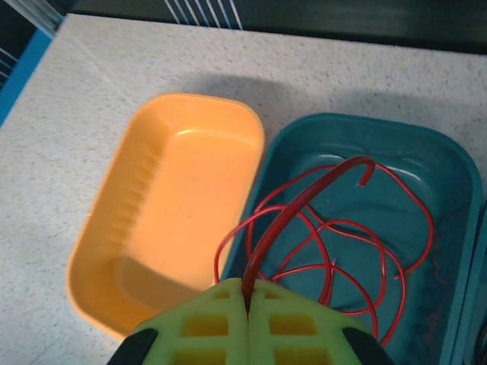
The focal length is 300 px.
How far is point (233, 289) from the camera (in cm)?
8.3
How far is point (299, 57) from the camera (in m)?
0.368
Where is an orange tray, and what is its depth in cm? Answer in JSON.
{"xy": [173, 194], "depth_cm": 35.9}
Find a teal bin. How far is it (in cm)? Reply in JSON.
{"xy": [431, 163], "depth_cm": 25.4}
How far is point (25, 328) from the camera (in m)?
0.370
